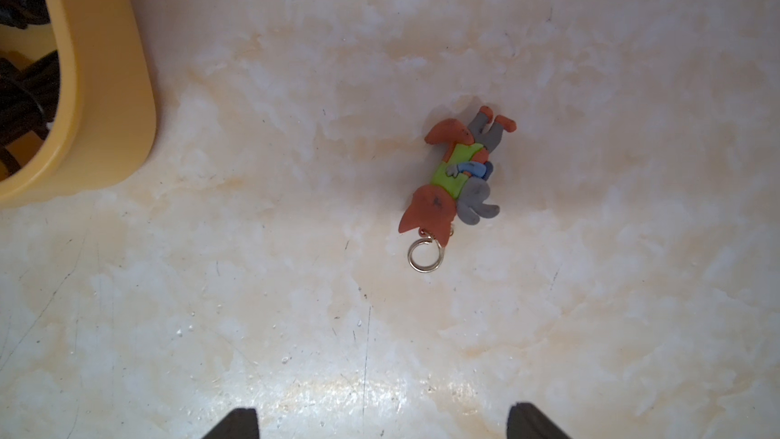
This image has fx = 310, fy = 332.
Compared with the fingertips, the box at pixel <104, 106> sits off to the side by 12.2 centimetres left.
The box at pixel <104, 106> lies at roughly 13.5 centimetres from the camera.
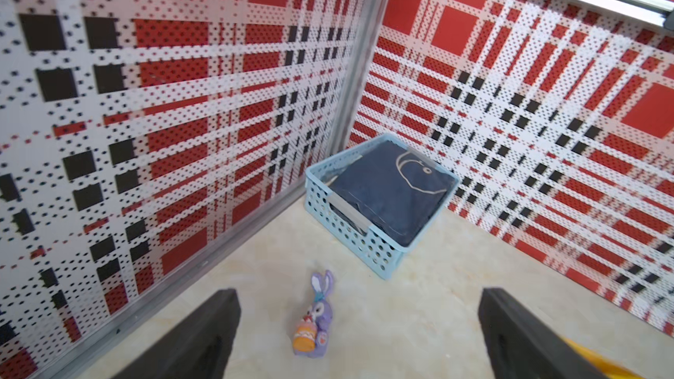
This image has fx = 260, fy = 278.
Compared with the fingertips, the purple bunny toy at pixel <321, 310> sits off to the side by 4.3 centimetres left.
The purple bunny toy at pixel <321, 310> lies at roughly 31.3 centimetres from the camera.
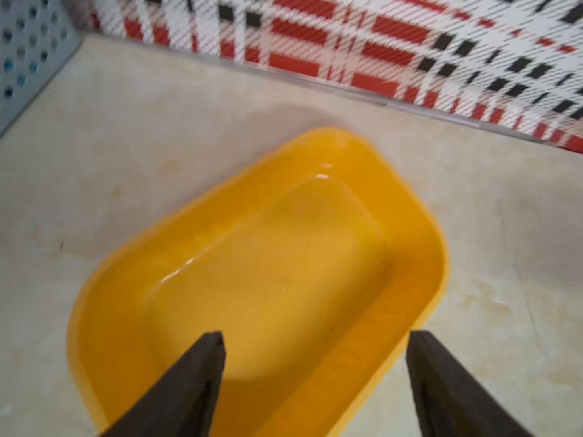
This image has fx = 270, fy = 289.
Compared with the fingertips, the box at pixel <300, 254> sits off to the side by 1.2 centimetres left.
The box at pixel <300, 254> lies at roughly 25.5 centimetres from the camera.
